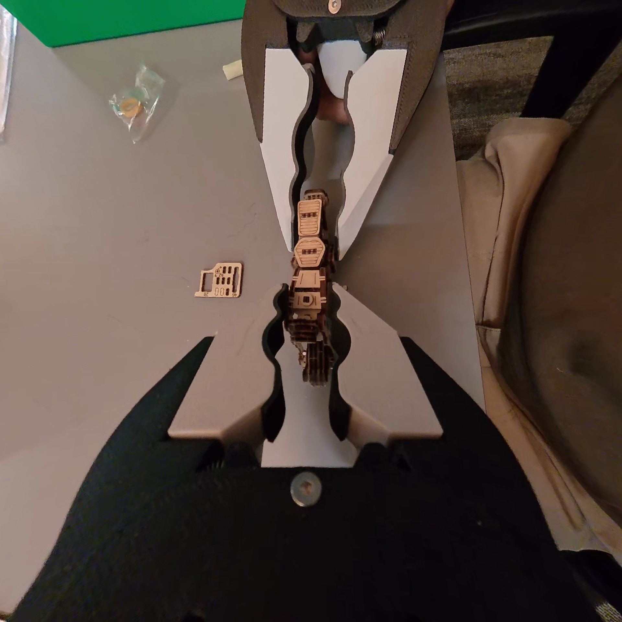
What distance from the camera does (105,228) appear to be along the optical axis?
23.5 centimetres

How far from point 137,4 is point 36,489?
0.428 meters

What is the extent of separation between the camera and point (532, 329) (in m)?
0.185

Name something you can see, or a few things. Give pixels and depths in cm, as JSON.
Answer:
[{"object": "green bin", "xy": [127, 20], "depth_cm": 25.6}, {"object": "small wooden motorcycle model", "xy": [309, 262], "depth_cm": 15.5}, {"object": "grey table", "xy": [100, 219], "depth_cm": 23.7}, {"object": "small plastic bag", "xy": [134, 104], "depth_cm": 24.8}]

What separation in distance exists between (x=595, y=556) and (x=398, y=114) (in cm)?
46.7

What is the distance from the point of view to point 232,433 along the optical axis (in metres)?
0.064

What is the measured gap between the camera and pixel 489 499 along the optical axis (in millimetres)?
52

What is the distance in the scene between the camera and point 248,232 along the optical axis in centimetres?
21.6

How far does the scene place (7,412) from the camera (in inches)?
8.52

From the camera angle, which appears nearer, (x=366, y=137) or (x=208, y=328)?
(x=366, y=137)

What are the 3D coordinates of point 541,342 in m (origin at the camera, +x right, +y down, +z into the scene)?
(0.159, 0.022, 0.180)

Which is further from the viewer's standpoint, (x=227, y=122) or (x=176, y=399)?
(x=227, y=122)

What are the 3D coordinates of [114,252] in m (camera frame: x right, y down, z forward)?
(-0.172, -0.051, 0.229)

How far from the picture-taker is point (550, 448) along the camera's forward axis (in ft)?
0.741

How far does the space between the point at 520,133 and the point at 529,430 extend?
283 millimetres

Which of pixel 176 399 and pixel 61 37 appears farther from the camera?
pixel 61 37

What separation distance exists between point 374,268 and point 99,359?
9.20 inches

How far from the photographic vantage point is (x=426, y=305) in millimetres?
188
